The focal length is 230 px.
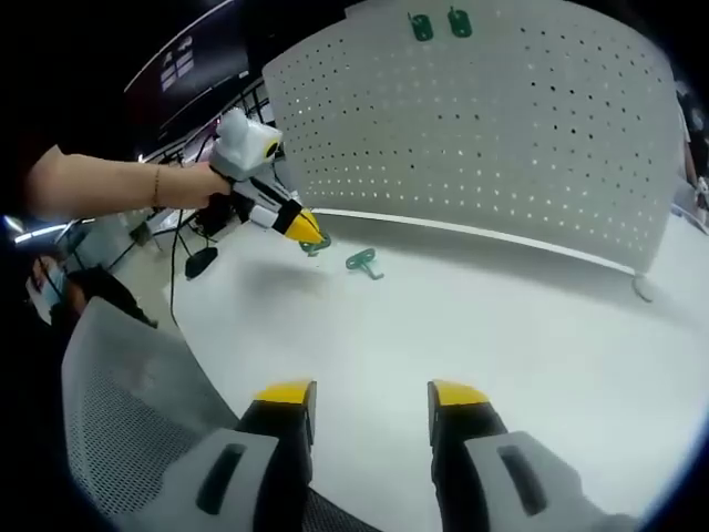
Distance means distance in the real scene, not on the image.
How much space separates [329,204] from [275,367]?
354 mm

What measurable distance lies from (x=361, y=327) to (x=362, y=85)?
13.25 inches

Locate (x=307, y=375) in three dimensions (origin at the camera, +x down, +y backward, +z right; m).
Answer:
(0.100, -0.206, -0.059)

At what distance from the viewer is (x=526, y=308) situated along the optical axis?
21.1 centimetres

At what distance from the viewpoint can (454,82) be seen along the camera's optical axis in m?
0.206

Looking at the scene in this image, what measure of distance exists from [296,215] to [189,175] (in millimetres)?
152

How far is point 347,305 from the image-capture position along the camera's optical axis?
0.271 metres

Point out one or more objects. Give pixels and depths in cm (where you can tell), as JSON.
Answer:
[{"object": "grey mesh chair", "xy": [122, 410]}, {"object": "plate", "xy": [499, 122], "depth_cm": 21.1}, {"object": "white table", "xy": [465, 321], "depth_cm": 21.9}]

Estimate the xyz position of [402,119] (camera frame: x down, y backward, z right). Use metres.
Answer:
(-0.217, -0.279, 0.048)

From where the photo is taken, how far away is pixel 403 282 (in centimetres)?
28.3

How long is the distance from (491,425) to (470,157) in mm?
307

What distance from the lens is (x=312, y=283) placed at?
316 millimetres

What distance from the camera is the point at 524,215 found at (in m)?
0.268

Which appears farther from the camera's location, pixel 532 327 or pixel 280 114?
pixel 280 114

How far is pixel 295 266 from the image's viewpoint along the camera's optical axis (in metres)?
0.358

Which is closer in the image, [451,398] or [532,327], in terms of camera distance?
[451,398]

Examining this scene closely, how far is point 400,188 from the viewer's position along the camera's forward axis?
361 mm

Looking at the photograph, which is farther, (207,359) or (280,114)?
(280,114)
